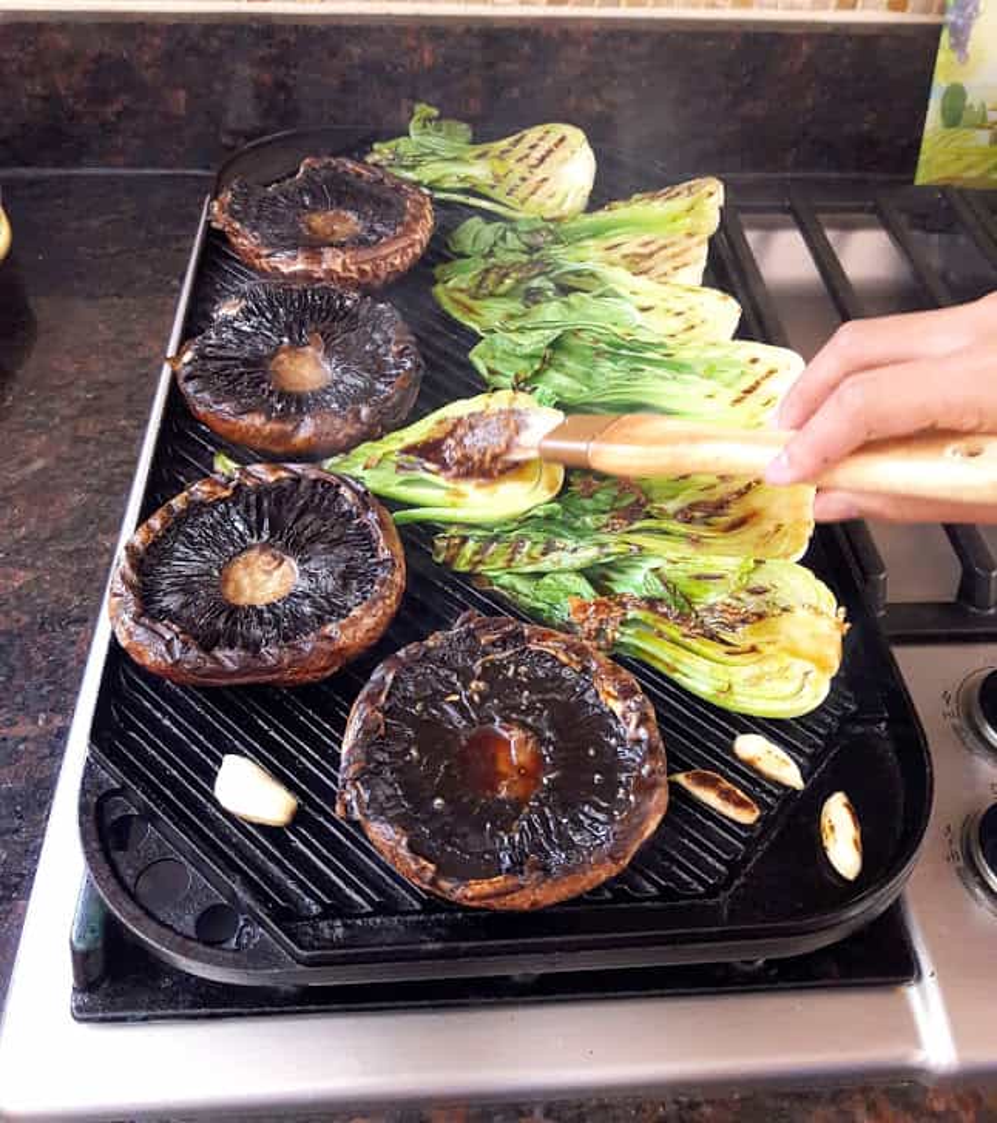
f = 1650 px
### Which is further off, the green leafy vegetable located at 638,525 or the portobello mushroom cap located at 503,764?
green leafy vegetable

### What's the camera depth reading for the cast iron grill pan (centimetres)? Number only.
52

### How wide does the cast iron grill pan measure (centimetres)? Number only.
27

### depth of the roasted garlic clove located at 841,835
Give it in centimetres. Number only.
53

